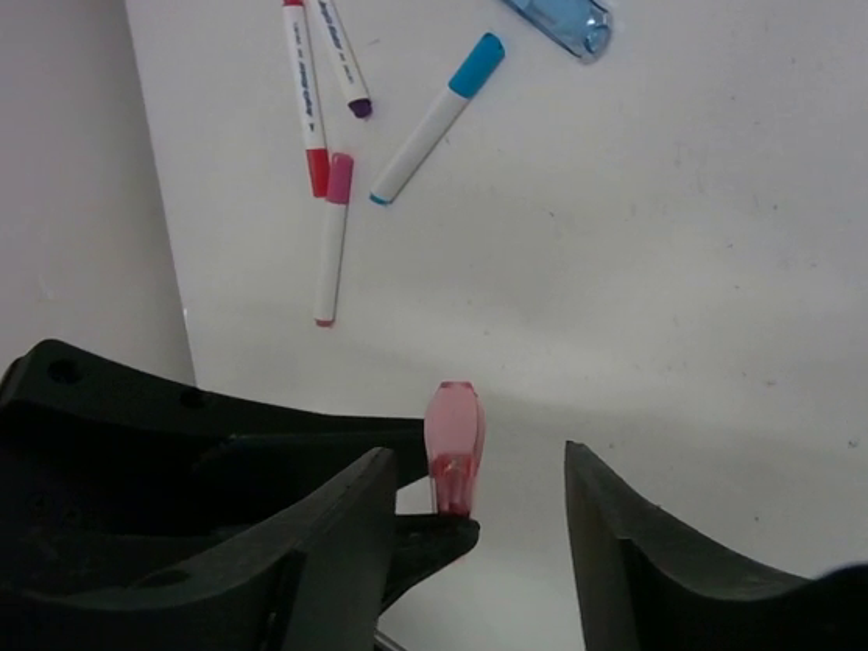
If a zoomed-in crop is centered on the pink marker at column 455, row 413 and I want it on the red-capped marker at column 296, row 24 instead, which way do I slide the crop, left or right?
left
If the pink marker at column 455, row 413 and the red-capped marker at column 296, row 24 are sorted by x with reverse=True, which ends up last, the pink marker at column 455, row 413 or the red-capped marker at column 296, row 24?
the red-capped marker
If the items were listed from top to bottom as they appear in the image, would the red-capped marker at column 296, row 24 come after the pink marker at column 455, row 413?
no
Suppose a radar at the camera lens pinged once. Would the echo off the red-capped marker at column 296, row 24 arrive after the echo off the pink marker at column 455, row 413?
yes
